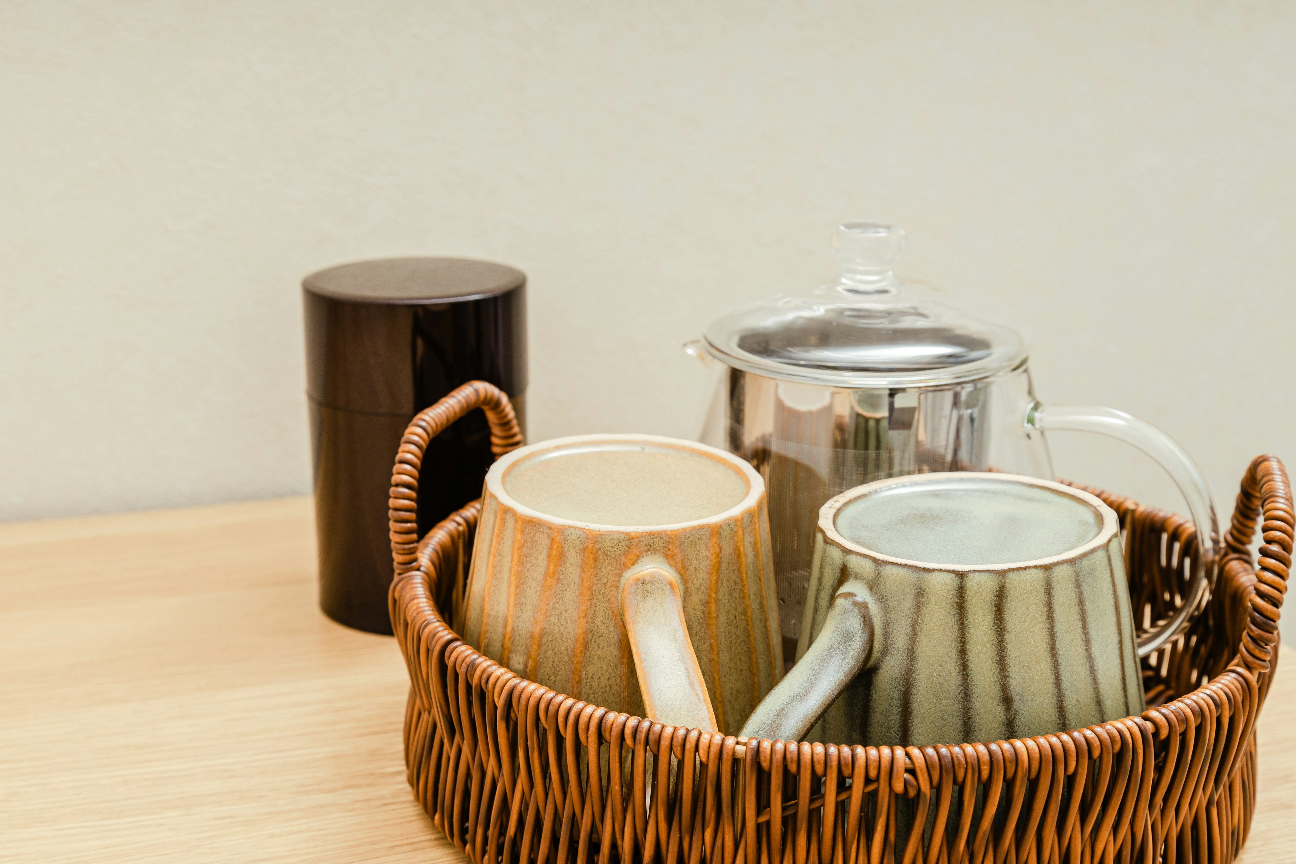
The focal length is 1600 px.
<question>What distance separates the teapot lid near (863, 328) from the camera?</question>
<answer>about 49.9 centimetres</answer>
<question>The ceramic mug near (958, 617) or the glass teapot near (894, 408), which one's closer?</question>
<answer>the ceramic mug</answer>
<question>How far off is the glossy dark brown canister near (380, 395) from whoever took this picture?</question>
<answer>about 54.8 centimetres</answer>
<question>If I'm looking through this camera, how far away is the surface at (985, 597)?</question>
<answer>about 40.0 centimetres</answer>
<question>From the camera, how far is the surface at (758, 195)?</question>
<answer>about 71.7 centimetres</answer>
